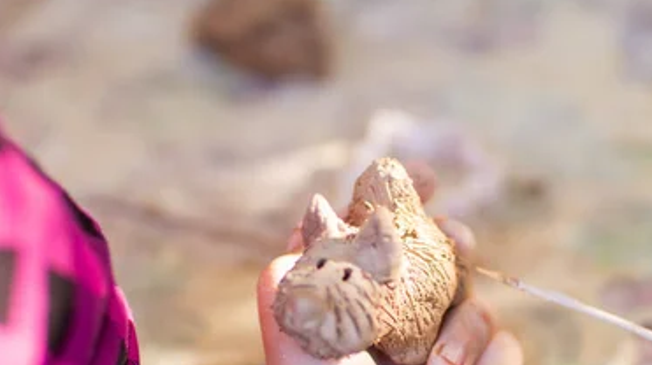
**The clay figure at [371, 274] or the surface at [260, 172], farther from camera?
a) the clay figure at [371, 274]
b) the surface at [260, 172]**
b

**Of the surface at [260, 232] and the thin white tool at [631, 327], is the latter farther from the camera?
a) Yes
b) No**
b

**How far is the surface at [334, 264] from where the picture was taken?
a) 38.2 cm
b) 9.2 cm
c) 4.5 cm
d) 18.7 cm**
a

